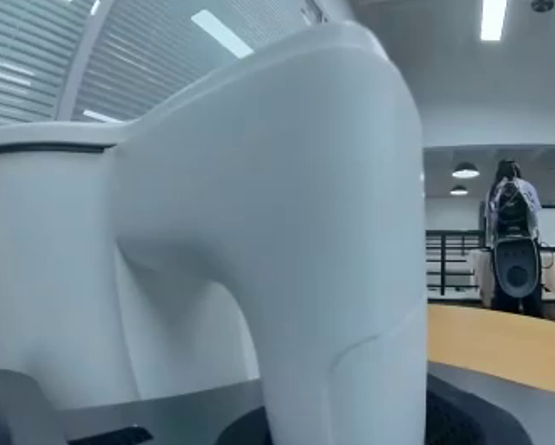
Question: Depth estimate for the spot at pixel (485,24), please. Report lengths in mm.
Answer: About 1341 millimetres.

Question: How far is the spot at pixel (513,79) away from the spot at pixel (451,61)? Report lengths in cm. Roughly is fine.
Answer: About 92 centimetres.

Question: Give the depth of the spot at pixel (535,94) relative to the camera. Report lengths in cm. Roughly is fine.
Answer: About 192 centimetres.

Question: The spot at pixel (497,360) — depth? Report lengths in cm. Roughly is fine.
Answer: About 28 centimetres.

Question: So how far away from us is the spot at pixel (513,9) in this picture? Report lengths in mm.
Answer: About 1493 millimetres.

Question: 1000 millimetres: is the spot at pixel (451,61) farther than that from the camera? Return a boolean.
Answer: True

